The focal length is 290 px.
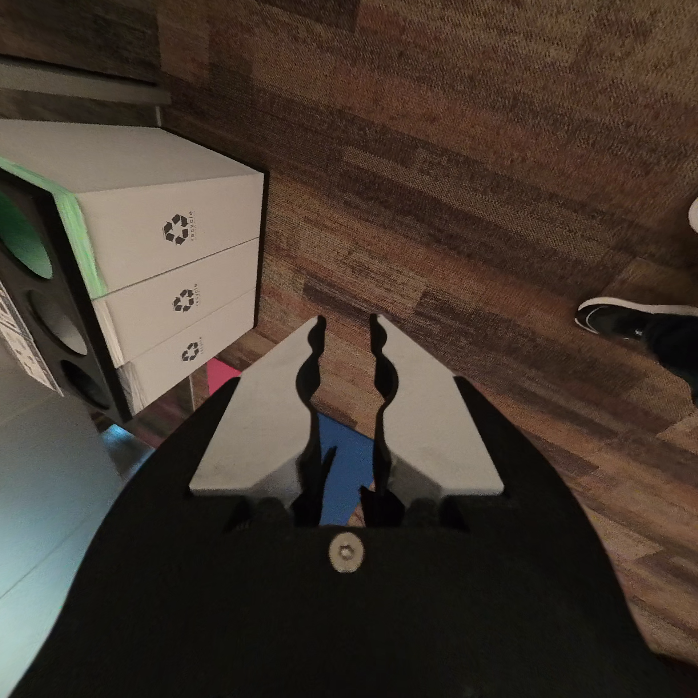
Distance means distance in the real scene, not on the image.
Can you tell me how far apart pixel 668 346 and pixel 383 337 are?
1.039 meters

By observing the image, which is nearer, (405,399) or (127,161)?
(405,399)

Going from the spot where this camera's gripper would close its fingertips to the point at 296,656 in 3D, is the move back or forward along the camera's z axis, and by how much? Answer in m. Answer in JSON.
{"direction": "back", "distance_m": 0.113}

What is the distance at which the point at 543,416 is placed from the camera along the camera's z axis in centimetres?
123.1

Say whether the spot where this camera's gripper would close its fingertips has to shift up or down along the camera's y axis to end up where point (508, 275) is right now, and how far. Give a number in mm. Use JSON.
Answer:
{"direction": "up", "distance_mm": 238}

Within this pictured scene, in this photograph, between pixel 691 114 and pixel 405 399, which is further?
pixel 691 114

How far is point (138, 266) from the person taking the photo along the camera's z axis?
2.691 ft

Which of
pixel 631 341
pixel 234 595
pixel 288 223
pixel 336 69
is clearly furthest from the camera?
pixel 288 223

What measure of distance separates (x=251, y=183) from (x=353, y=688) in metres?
1.275

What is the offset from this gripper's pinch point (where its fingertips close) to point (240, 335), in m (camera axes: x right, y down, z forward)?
(-0.556, -0.056, 1.343)

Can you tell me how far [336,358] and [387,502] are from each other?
4.640 ft

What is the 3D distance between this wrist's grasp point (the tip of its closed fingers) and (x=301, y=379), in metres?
0.063

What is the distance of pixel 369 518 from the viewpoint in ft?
0.509

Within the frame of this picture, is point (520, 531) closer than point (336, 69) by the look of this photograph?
Yes

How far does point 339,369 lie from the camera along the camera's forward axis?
1558 mm

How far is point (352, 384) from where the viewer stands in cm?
157.3

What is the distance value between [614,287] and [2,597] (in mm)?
3090

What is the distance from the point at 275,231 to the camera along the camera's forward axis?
1270 mm

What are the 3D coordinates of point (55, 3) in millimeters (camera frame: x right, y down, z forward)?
(-1123, -1320, 1119)

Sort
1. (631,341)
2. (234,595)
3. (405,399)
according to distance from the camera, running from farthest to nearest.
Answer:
(631,341)
(405,399)
(234,595)

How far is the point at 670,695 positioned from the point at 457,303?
1.170m

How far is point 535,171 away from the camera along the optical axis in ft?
2.749

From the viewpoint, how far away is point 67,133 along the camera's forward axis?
33.63 inches

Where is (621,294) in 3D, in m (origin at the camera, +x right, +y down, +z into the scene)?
(0.848, -0.170, 0.910)

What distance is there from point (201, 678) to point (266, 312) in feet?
5.185

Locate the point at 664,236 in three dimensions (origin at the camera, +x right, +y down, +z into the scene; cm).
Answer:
(86.7, -30.8, 80.5)

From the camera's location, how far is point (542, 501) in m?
0.060
